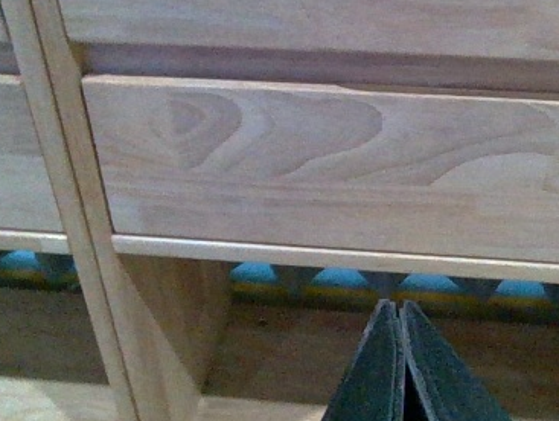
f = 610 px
Q1. What's the length of the vector from the spot at x=83, y=142 to the spot at x=172, y=0?
A. 61.4 centimeters
B. 13.1 centimeters
C. 28.4 centimeters
A1. B.

Q2. what's the real distance the spot at x=185, y=368 to the spot at x=265, y=99
A. 72.6 centimeters
B. 41.5 centimeters
C. 127.0 centimeters
A2. B.

Q3. Please compute the straight-line distance between the spot at x=191, y=406 and the spot at x=238, y=6.
A. 53.6 centimeters
B. 106.4 centimeters
A3. A.

Q4. what depth is the spot at x=111, y=73 at
A. 42.4 centimeters
B. 184.2 centimeters
C. 88.3 centimeters
A4. A.

Q5. which one is more distant the spot at x=238, y=6 or the spot at x=191, y=406
A. the spot at x=191, y=406
B. the spot at x=238, y=6
A5. A.

Q6. The spot at x=185, y=368 further away than the spot at x=83, y=142?
A. No
B. Yes
A6. B.

Q7. How far does the spot at x=265, y=99 lie from the point of view of this shot?
A. 40.4 centimeters
B. 86.4 centimeters
C. 184.9 centimeters
A7. A.

